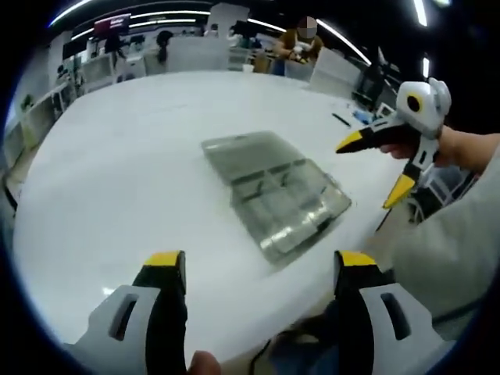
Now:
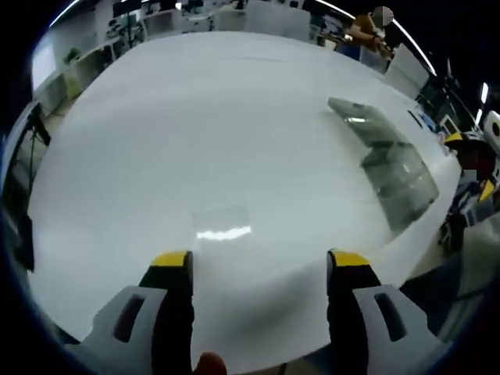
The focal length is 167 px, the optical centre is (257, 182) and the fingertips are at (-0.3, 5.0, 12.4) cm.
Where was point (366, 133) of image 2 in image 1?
[236, 168]
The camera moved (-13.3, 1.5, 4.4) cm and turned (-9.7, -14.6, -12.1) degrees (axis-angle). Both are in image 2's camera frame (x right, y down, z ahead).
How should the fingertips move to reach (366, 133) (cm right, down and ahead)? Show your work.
Match in image 1: (236, 168)
Lens distortion: too large to triangulate
Estimated depth ≈ 21.2 cm
Right of the camera ≈ 17.2 cm
Down from the camera ≈ -7.7 cm
Offset = (right, down, depth) − fingertips = (17.2, -7.7, 21.2) − (-0.3, 5.0, 12.4) = (17.5, -12.7, 8.8) cm
Between the fingers? no
